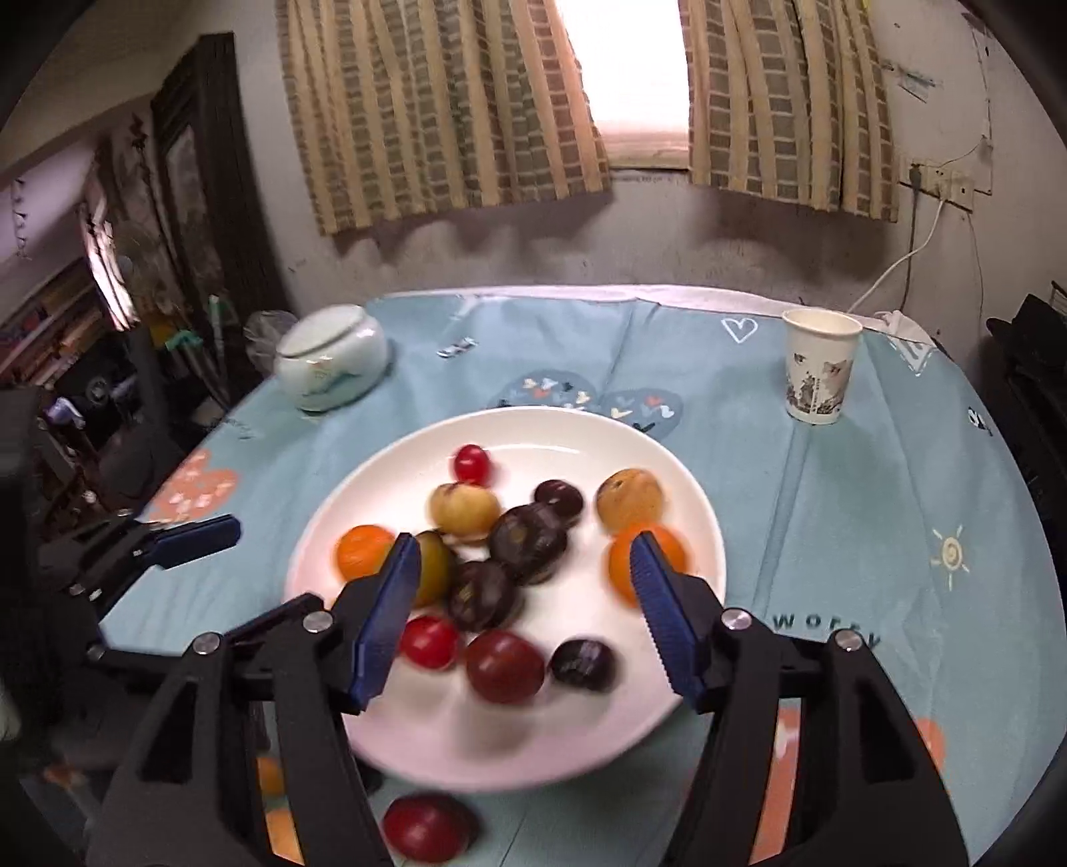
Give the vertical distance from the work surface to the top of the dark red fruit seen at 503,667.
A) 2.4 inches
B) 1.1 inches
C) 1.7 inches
C)
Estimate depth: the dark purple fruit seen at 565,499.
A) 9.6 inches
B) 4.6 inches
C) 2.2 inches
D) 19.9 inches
A)
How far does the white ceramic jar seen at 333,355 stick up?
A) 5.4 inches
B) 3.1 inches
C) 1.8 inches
B)
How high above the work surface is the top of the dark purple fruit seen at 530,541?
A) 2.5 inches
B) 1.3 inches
B)
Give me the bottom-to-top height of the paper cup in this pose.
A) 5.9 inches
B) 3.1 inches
B)
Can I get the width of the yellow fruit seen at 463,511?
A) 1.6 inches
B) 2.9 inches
A)
